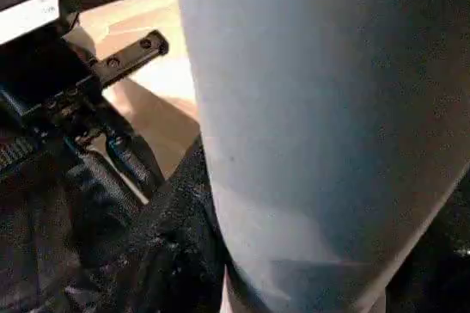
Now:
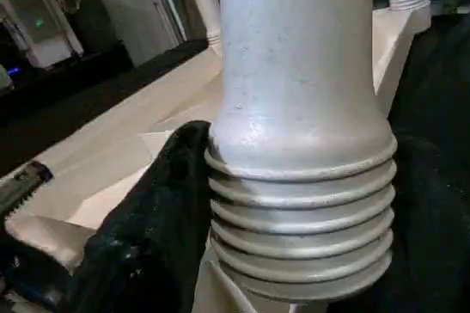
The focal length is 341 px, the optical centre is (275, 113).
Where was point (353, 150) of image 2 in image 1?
moved
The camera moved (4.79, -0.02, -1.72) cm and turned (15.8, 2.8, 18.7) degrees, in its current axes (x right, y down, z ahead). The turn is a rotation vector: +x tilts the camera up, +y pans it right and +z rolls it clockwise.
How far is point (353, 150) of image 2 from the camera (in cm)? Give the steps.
Match in image 1: it moved, so can't triangulate
Estimated depth ~ 7.2 cm
